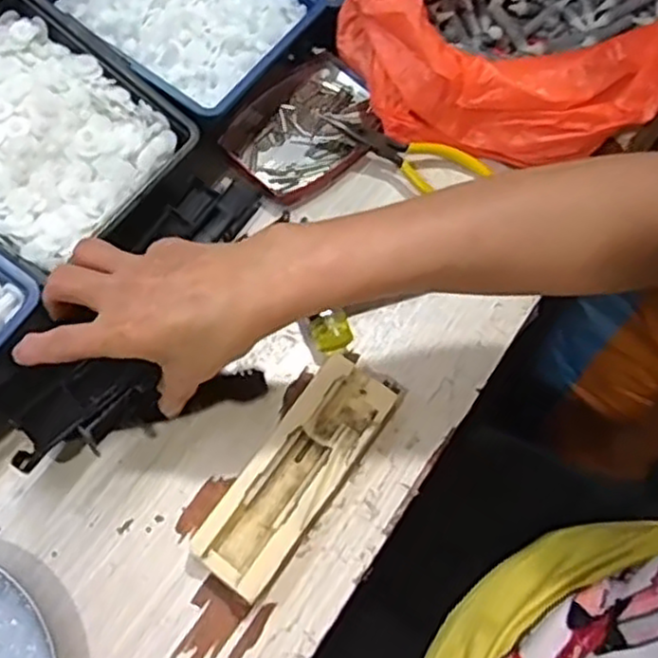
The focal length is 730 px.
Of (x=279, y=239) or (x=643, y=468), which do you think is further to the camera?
(x=643, y=468)

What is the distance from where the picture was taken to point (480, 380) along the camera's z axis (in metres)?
0.468

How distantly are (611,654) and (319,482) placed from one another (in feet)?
0.504

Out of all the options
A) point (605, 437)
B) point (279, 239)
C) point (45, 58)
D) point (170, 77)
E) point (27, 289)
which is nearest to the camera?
point (279, 239)

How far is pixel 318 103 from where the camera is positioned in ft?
1.720

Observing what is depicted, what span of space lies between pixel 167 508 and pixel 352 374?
130mm

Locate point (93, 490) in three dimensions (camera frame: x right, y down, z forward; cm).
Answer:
(-13.2, 9.0, 40.3)

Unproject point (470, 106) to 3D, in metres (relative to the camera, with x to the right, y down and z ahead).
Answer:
(0.095, -0.152, 0.499)

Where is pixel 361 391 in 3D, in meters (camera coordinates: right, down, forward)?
(0.018, 0.035, 0.431)

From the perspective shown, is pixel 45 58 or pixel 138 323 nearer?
pixel 138 323

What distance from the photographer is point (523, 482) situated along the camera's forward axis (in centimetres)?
56.9

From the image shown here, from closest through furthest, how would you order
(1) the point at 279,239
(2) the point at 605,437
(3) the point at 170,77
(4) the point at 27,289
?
(1) the point at 279,239, (4) the point at 27,289, (3) the point at 170,77, (2) the point at 605,437

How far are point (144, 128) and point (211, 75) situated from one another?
7.4 cm

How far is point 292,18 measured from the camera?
1.622 ft

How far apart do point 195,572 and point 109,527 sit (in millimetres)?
53

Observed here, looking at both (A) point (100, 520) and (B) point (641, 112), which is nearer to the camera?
(A) point (100, 520)

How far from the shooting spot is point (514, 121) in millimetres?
501

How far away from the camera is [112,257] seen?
367mm

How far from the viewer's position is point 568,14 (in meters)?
0.568

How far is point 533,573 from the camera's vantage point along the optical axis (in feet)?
1.538

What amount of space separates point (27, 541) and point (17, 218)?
18.1 centimetres

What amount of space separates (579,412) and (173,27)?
2.189 ft

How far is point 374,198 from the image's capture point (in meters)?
0.511
